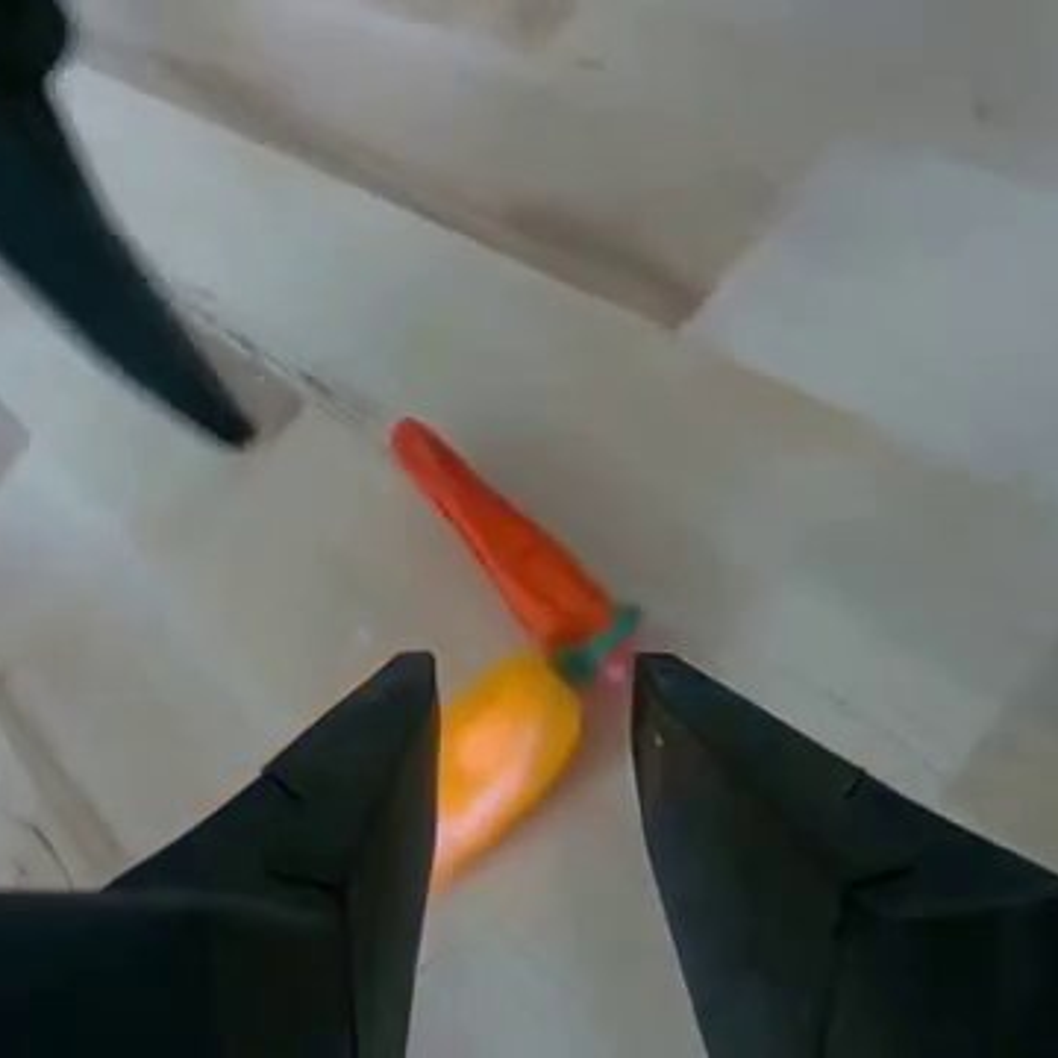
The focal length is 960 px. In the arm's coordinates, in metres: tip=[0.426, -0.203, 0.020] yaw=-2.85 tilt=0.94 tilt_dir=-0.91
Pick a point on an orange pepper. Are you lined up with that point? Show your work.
Orange pepper: pixel (559, 603)
Spot straight below the gripper: (590, 737)
Gap right in the picture: about -0.003 m
Gap up in the picture: about 0.019 m
Picture right, in the arm's axes = (cos(yaw), sin(yaw)) = (cos(-2.85), sin(-2.85)) = (-0.958, -0.287)
Picture up, in the arm's axes = (-sin(yaw), cos(yaw)) = (0.287, -0.958)
Move = gap right * picture right + gap up * picture up = -0.003 * (-0.958, -0.287) + 0.019 * (0.287, -0.958) = (0.008, -0.017) m
Target = tip + move = (0.426, -0.203) + (0.008, -0.017) = (0.434, -0.220) m
Distance to move = sqrt(0.008^2 + (-0.017)^2) = 0.019 m
Lined up (within 0.02 m)? 0.019 < 0.02, so yes
